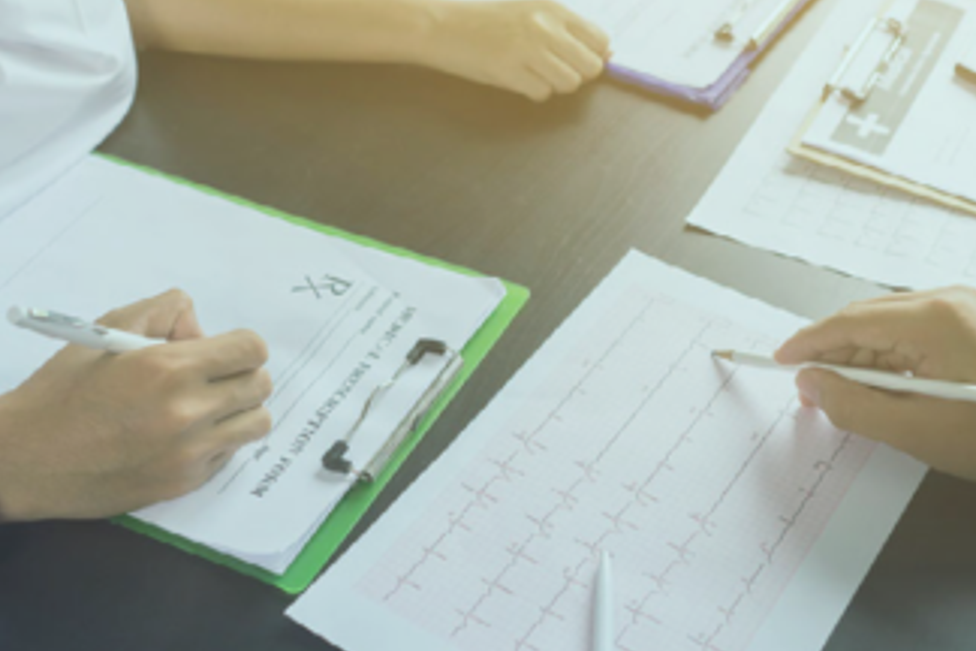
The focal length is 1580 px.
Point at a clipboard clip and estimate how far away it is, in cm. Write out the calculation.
Position in the image: (408, 423)
Edges: (341, 471), (450, 348)
Size in the image = sqrt((450 - 341)^2 + (471 - 348)^2) = 164 px
True size ≈ 7.0 cm
Depth = focal length * true size / size in the image = 1580 * 7.0 / 164 = 67.4 cm
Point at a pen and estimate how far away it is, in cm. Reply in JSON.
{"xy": [881, 378], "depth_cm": 69.3}
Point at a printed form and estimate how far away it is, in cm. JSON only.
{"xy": [227, 284], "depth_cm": 75.7}
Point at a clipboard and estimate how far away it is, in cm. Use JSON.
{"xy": [384, 468], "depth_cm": 68.2}
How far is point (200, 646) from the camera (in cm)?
62.0
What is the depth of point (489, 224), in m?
0.813
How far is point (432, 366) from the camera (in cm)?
72.3
